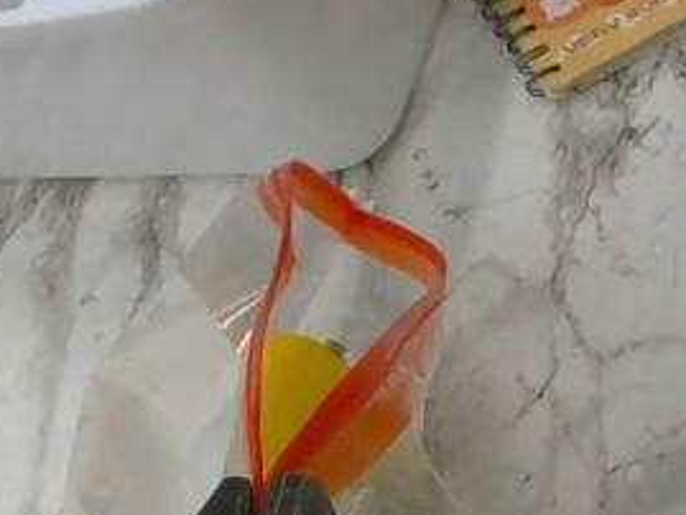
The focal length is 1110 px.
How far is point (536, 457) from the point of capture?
36.5 centimetres

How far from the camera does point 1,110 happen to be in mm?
481

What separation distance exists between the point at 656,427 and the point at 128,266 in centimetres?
25.4

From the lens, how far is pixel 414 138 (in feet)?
1.52

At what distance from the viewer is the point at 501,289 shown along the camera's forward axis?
0.41m

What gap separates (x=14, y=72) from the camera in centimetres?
44.2

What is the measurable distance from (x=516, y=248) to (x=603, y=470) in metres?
0.10

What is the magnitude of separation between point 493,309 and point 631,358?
0.06 m

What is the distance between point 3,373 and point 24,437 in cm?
4.0

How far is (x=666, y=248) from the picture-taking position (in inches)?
15.18

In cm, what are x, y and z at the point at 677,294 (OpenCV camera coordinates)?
(11.2, 1.3, 37.4)

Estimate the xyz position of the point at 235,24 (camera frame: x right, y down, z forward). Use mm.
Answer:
(-34, -73, 358)

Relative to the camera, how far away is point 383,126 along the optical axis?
1.489 feet

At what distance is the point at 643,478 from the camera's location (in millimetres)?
345

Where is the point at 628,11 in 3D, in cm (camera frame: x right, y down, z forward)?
(10.9, -9.3, 43.5)

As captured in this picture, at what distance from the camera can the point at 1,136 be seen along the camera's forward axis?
51.3cm

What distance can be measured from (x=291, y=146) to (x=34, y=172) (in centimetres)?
16.5
